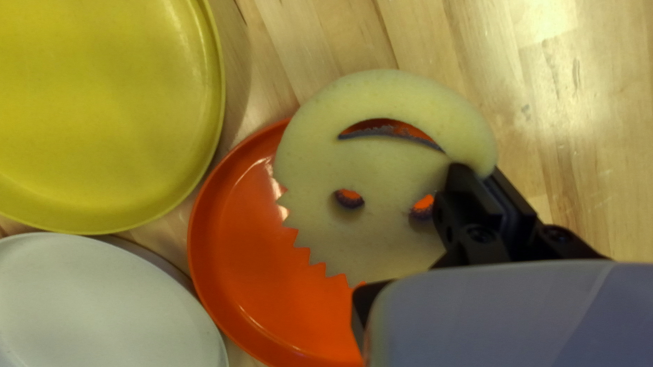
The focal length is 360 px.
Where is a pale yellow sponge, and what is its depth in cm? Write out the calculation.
Location: (375, 245)
Opposite edges: (321, 261), (430, 80)
Size in the image = √((430 - 321)² + (261 - 80)²) = 211 px
Actual size ≈ 9.6 cm
Distance = focal length · actual size / size in the image = 360 · 9.6 / 211 = 16.4 cm
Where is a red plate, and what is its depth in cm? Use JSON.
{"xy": [277, 306], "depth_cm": 31.5}
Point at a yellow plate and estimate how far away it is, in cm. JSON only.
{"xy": [112, 74], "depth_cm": 24.6}
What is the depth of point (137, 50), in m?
0.238
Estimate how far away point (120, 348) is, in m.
0.352
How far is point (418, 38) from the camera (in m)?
0.225
